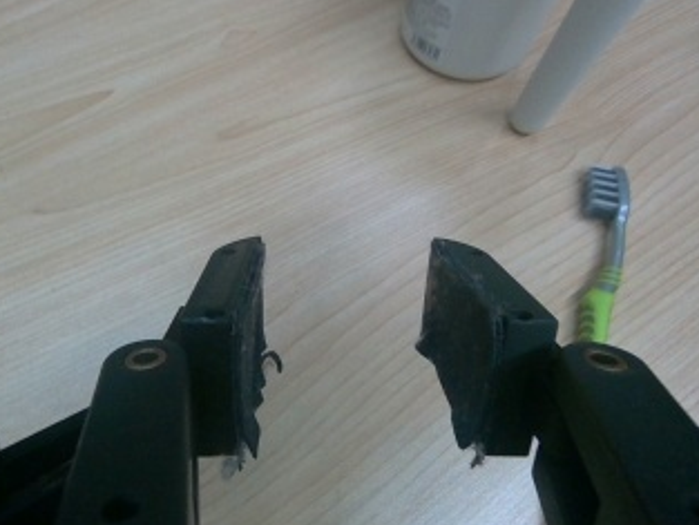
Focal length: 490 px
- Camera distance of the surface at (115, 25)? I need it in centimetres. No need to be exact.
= 26
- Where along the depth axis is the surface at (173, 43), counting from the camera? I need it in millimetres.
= 255
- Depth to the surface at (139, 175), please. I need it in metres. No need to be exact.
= 0.22
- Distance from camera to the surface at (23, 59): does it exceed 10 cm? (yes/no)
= yes
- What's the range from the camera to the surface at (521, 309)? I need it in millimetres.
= 81
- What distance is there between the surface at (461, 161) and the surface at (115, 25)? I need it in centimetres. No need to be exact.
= 20
